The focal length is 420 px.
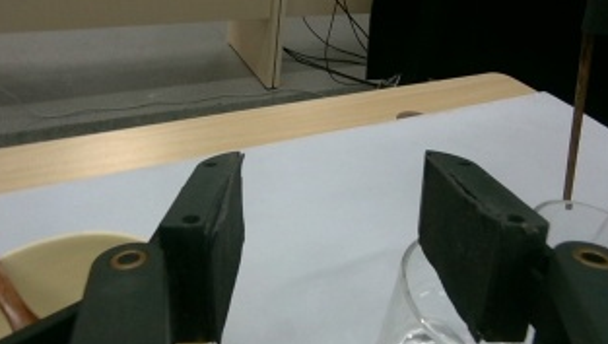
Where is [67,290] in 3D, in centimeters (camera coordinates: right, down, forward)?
(-12.4, 6.2, 22.1)

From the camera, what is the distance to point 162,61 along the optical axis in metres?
2.03

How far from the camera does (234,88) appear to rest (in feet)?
6.20

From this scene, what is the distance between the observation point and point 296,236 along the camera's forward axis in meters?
0.33

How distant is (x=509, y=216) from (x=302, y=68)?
2.10 m

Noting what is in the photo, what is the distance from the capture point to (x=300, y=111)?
0.51m

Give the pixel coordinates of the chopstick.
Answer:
[579,84]

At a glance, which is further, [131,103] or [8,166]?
[131,103]

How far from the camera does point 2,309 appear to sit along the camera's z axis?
187mm

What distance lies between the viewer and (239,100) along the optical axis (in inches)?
71.23

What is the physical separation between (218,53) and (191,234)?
2.23 metres

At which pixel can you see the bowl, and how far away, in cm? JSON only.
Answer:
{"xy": [49, 271], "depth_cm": 21.3}

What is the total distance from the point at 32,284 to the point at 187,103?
1.61 meters

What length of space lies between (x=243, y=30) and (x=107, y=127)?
2.688 ft

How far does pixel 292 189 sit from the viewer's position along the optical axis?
368 mm

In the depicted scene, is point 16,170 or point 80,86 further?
point 80,86

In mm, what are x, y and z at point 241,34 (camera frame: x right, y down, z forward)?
(-308, -683, 2052)

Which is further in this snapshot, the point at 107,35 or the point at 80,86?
the point at 107,35

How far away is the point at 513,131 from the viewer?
492 mm
